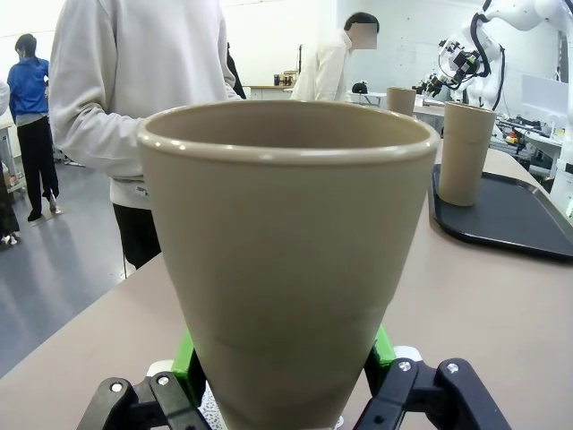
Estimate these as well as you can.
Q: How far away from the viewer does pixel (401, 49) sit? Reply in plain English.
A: Around 476.4 cm.
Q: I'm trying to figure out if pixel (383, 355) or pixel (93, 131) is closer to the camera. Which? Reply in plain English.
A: Going with pixel (383, 355).
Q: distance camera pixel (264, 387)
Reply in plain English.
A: Roughly 8.5 cm.
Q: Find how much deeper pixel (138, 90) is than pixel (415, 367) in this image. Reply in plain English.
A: Estimated 41.4 cm.
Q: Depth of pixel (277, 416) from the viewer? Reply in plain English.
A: 9.5 cm.
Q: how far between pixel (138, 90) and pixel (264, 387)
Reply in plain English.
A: Roughly 56.3 cm.
